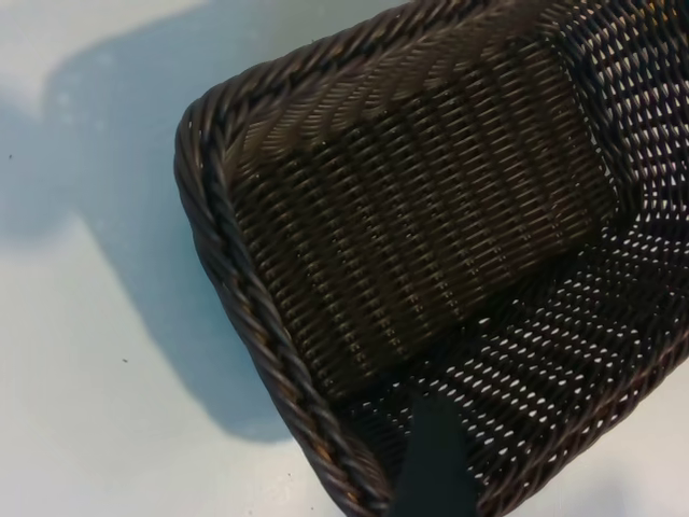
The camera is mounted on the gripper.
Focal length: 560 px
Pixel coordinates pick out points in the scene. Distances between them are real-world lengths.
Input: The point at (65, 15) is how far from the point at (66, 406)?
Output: ~10.9 cm
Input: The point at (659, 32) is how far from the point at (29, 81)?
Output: ~18.6 cm
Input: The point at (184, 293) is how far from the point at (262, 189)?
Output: ~3.9 cm
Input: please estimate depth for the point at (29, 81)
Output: ~15.2 cm
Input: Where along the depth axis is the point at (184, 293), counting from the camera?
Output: ~16.9 cm
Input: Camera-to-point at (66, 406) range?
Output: ~15.6 cm
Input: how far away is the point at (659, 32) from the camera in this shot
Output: ~17.5 cm
